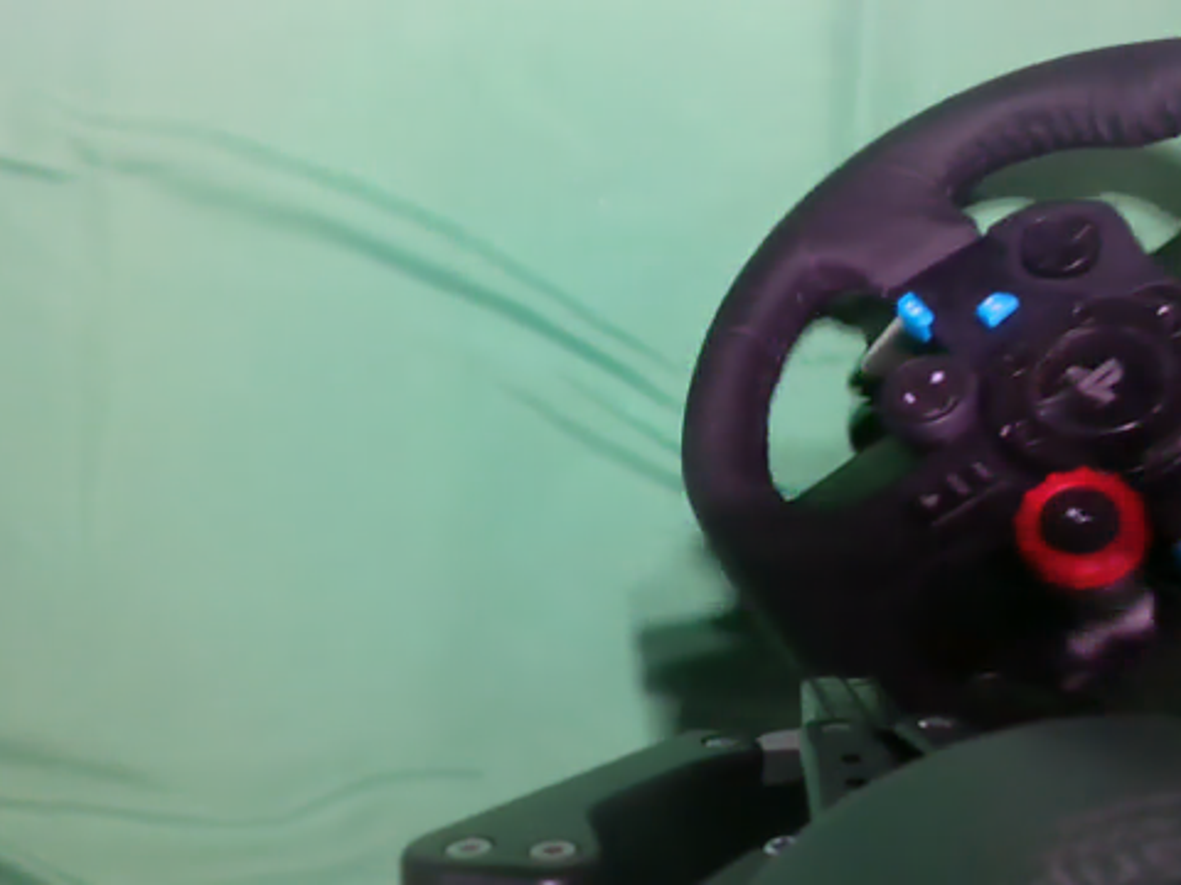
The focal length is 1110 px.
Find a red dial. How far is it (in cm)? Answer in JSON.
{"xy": [1081, 532], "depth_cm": 31.7}
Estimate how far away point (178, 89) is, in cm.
49.1
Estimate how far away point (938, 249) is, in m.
0.400
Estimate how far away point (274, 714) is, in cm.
52.4
